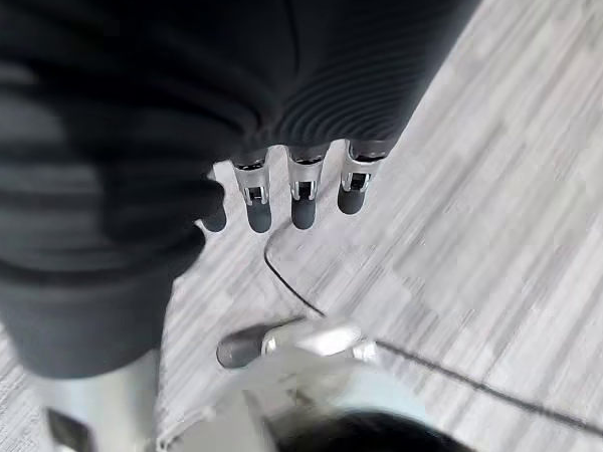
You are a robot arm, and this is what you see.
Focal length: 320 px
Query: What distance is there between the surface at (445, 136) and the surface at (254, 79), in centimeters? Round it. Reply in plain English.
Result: Straight-line distance, the surface at (445, 136) to the surface at (254, 79): 75 centimeters.
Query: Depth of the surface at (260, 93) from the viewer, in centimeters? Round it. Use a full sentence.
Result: The surface at (260, 93) sits 7 centimeters from the camera.
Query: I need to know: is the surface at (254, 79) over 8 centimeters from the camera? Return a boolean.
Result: false
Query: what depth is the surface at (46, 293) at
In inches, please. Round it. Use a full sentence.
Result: The z-distance from the camera to the surface at (46, 293) is 2 inches.
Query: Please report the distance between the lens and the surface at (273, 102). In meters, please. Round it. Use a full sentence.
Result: The distance from the camera to the surface at (273, 102) is 0.07 meters.
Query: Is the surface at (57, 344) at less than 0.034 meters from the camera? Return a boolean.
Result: false
